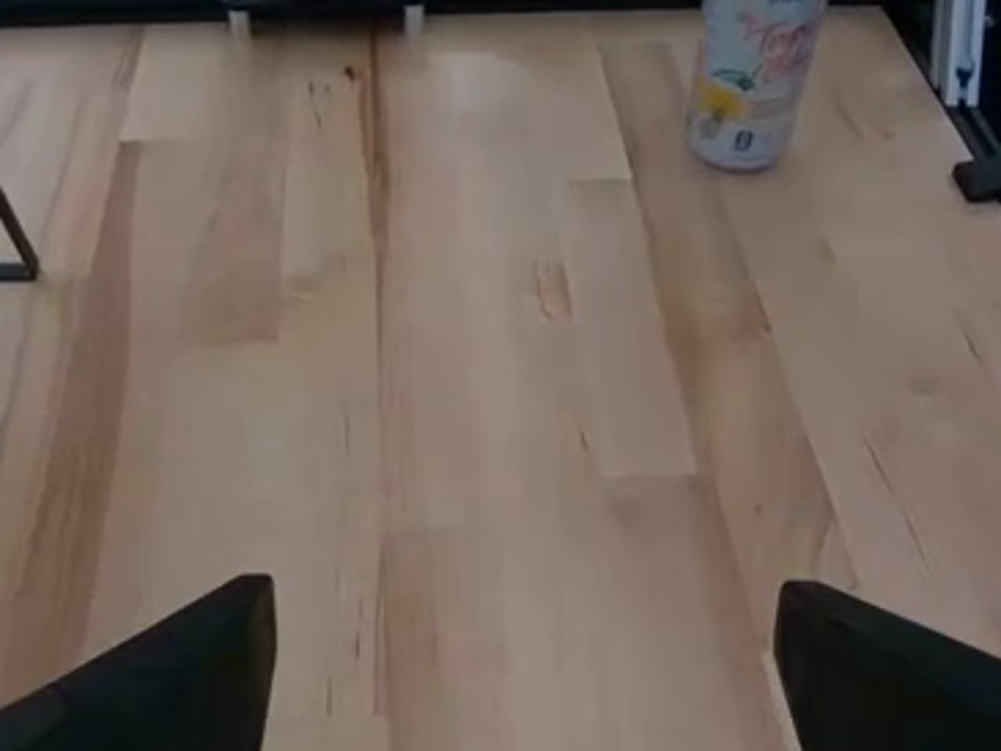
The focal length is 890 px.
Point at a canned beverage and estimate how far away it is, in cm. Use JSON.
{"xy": [766, 23], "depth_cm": 42.0}
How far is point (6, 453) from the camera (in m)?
0.370
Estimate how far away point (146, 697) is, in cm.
7.1
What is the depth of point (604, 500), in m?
0.364
